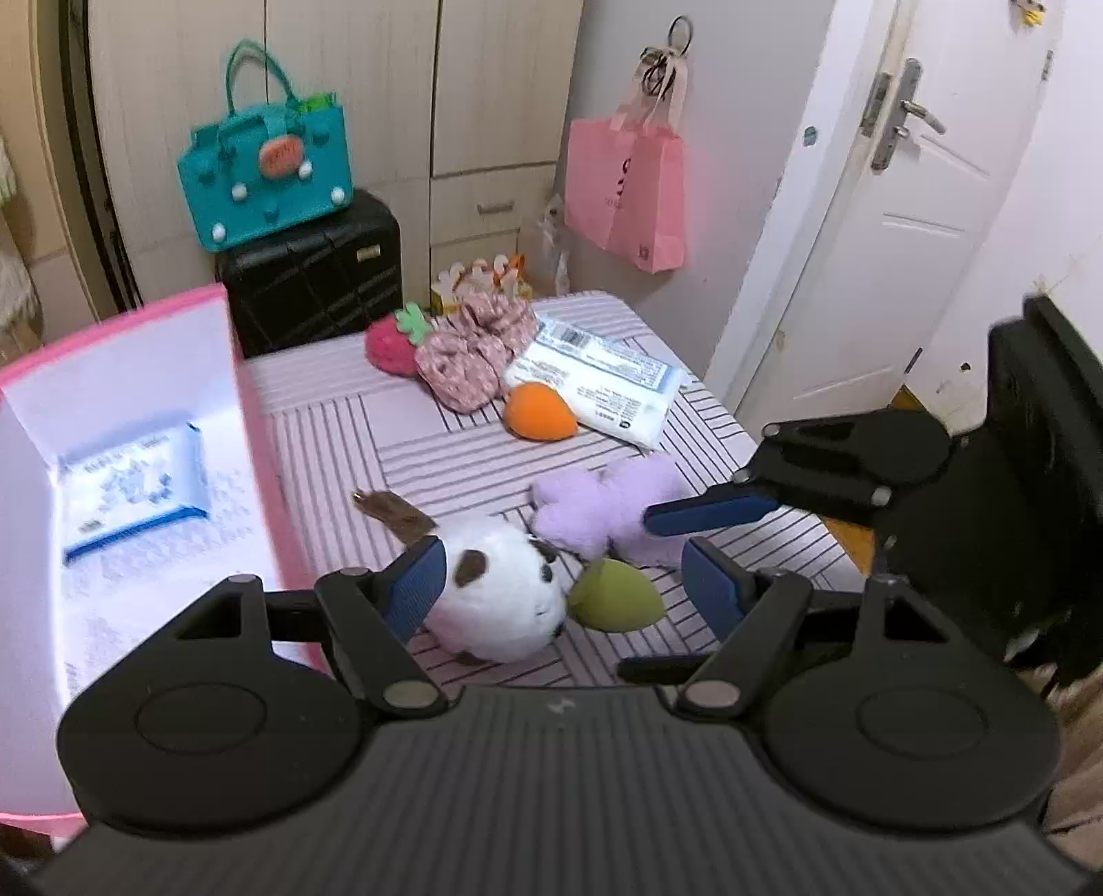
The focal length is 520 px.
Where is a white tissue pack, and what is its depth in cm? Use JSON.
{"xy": [601, 379], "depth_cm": 40.5}
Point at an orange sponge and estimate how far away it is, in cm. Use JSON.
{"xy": [537, 411], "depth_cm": 36.0}
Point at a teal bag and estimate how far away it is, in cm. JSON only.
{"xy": [264, 173], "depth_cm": 67.2}
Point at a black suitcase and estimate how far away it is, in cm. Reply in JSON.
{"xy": [317, 276], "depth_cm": 83.6}
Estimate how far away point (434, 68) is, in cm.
86.6
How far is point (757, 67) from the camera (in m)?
0.64
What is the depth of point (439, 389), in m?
0.37
